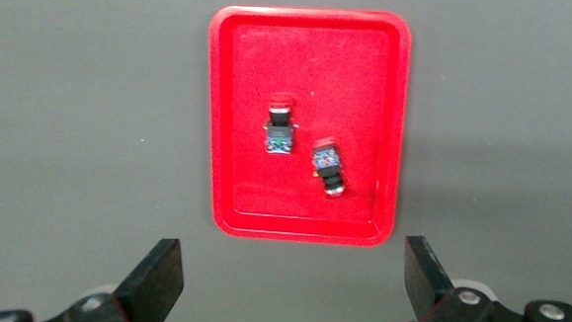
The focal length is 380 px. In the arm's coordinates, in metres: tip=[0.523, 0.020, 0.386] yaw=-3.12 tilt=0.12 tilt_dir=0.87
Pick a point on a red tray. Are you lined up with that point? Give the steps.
Red tray: pixel (341, 61)
Spot straight below the gripper: (333, 113)
Offset right in the picture ≈ 0.012 m
Offset up in the picture ≈ 0.073 m
Picture right, in the arm's axes = (cos(yaw), sin(yaw)) = (cos(-3.12), sin(-3.12)) = (-1.000, -0.022)
Picture up, in the arm's axes = (-sin(yaw), cos(yaw)) = (0.022, -1.000)
Move = offset right · picture right + offset up · picture up = 0.012 · (-1.000, -0.022) + 0.073 · (0.022, -1.000) = (-0.010, -0.073) m
Goal = tip + move = (0.523, 0.020) + (-0.010, -0.073) = (0.513, -0.053) m
Distance to move = √((-0.010)² + (-0.073)²) = 0.074 m
Lined up (within 0.02 m)? 0.074 ≥ 0.02, so no
